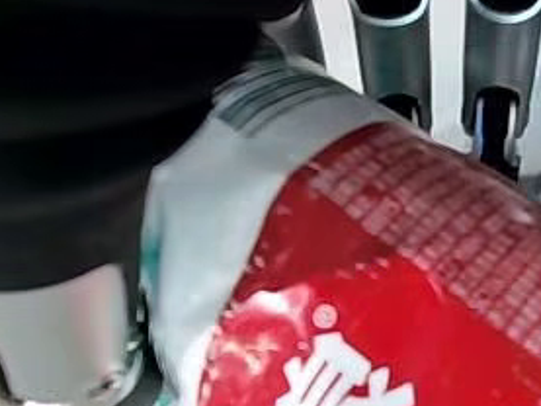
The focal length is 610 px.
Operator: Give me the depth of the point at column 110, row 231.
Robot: 82 mm
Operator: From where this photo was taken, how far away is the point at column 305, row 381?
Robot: 75 mm
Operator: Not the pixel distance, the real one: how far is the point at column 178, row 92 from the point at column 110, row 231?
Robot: 20 mm
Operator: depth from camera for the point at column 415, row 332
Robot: 71 mm
